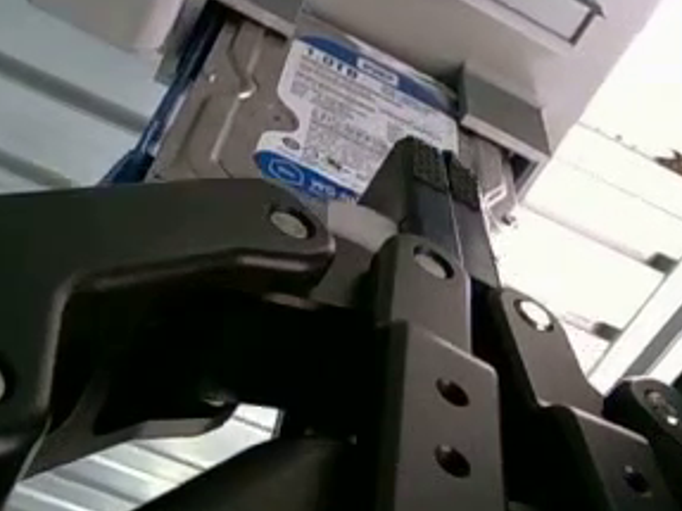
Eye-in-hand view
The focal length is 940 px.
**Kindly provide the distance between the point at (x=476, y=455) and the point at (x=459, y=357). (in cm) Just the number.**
1.6

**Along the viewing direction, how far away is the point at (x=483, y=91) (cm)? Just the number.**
32.6

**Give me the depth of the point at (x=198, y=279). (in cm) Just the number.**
10.1

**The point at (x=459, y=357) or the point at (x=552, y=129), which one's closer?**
point at (x=459, y=357)

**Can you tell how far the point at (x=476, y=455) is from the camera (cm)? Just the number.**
8.8

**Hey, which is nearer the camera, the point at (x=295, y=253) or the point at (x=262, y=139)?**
point at (x=295, y=253)

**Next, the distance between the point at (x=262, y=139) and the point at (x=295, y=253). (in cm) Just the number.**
13.3

